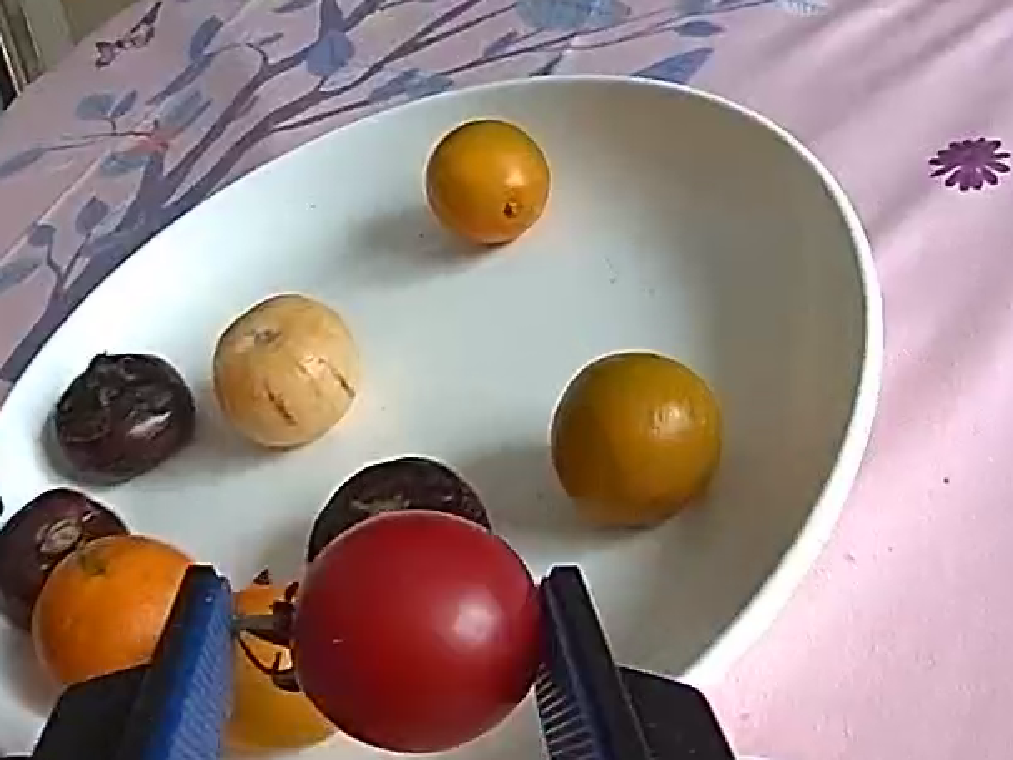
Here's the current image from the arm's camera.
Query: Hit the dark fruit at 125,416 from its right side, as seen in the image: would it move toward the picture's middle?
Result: no
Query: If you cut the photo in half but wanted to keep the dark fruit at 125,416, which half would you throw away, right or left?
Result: right
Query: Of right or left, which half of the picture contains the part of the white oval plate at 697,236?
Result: right
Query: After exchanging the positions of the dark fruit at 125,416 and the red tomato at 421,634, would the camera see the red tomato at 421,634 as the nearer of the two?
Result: no
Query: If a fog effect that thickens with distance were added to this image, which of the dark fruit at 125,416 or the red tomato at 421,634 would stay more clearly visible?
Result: the red tomato
